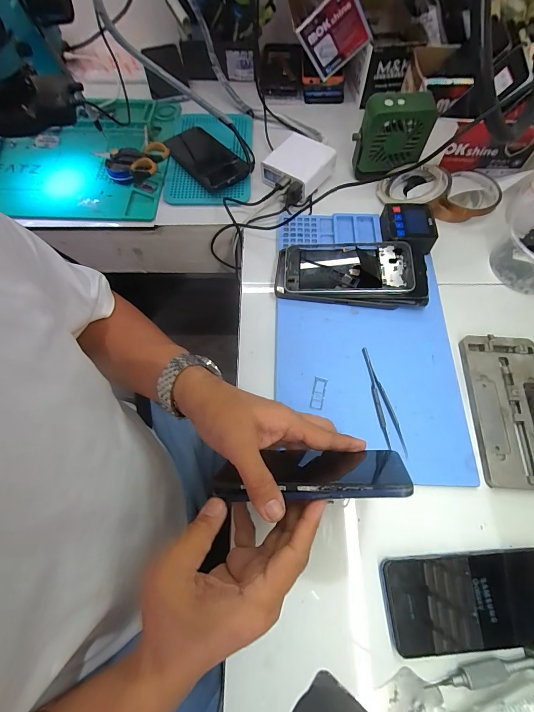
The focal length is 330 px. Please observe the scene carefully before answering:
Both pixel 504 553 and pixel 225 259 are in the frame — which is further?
pixel 225 259

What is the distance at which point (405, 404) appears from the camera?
37.9 cm

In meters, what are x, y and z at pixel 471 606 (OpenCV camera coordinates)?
(0.188, 0.230, 0.298)

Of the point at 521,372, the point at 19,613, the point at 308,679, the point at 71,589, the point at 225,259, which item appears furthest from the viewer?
the point at 225,259

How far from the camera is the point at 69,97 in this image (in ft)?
1.448

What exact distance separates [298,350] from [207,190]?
0.318m

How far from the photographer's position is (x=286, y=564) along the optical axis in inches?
9.10

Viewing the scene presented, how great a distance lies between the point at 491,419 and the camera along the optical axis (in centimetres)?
37.3

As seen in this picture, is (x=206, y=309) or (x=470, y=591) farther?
(x=206, y=309)

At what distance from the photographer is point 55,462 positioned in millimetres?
231

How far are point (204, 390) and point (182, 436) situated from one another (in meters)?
0.274

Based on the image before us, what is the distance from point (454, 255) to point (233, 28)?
583 millimetres

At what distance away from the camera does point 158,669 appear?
0.215 metres

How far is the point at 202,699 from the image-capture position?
0.411 m

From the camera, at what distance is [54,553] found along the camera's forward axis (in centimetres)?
23.8

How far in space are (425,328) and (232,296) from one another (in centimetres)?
104.9

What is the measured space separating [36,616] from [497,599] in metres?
0.386

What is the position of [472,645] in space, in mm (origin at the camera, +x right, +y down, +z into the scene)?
(181, 255, 285)

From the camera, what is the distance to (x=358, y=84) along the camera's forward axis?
614 millimetres

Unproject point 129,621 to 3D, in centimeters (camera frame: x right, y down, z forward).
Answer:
(-13.9, 27.0, 33.2)

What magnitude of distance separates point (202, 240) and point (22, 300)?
0.329m

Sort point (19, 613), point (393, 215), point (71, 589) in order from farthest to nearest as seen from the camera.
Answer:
point (393, 215)
point (71, 589)
point (19, 613)

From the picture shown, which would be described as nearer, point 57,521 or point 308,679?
point 57,521
